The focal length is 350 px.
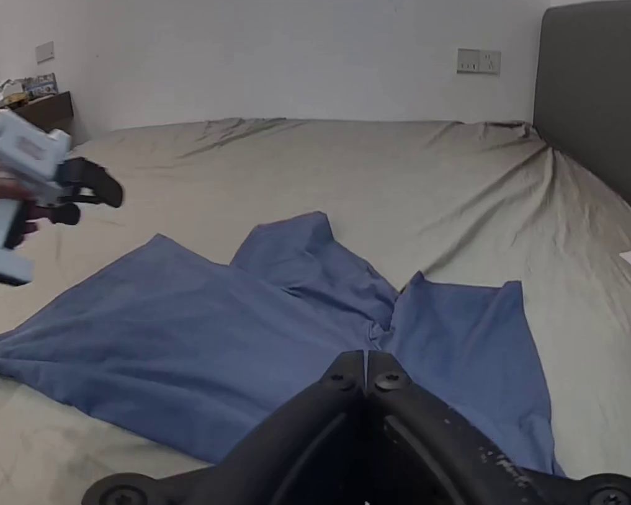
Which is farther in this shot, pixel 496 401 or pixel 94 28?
pixel 94 28

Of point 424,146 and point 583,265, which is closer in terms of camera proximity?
point 583,265

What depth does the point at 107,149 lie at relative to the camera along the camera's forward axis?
4.067 feet

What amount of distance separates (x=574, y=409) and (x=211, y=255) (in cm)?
56.2

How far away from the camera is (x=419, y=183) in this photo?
2.539 feet

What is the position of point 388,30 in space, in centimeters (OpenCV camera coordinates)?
(25.0, -82.3, 111.4)

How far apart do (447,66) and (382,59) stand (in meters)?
0.253

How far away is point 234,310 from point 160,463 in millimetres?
227

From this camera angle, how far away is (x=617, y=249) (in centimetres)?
47.7

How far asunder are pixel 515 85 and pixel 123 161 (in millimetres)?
1494

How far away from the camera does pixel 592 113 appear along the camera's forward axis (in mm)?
705

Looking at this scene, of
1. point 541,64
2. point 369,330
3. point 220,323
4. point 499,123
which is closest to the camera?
point 369,330

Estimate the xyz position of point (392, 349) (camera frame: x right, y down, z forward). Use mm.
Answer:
(85, 113, 390)

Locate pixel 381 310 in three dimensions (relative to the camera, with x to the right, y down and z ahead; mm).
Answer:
(84, 77, 452)

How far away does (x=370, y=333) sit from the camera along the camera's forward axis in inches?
16.58

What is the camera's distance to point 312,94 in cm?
131.1

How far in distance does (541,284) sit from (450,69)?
1.043 m

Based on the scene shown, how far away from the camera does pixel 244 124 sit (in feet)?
4.357

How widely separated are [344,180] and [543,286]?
512 mm

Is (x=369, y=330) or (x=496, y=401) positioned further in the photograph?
(x=369, y=330)

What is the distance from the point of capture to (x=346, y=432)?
0.082 m

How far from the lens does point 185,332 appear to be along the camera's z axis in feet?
1.465

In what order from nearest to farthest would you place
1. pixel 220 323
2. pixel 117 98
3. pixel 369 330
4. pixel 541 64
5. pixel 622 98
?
pixel 369 330 < pixel 220 323 < pixel 622 98 < pixel 541 64 < pixel 117 98
